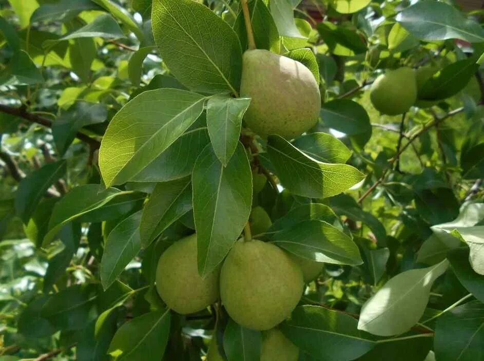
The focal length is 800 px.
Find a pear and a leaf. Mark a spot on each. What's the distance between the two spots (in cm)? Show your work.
Pear: at (278, 94), depth ~ 52.4 cm
Leaf: at (219, 205), depth ~ 51.2 cm
Gap across the image ~ 8.1 cm
Depth gap = 52.4 - 51.2 = 1.2 cm
Straight-line distance = sqrt(gap across the image**2 + depth gap**2) = sqrt(8.1**2 + 1.2**2) = 8.2 cm
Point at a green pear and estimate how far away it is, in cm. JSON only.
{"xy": [259, 285], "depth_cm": 54.7}
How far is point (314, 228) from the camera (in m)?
0.568
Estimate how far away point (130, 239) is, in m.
0.582
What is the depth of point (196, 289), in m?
0.584
